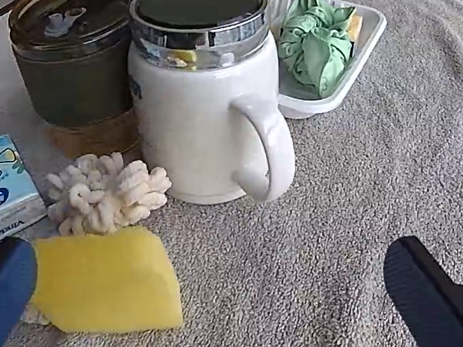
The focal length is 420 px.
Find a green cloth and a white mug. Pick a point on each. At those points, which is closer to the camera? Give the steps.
Green cloth: pixel (316, 49), depth ≈ 32.2 cm
White mug: pixel (216, 130), depth ≈ 22.4 cm
Compare the depths: 22.4 < 32.2
Answer: white mug
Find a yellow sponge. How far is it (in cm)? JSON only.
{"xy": [113, 283], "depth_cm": 17.2}
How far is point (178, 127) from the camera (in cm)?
22.5
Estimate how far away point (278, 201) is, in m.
0.261
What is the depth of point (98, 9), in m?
0.261
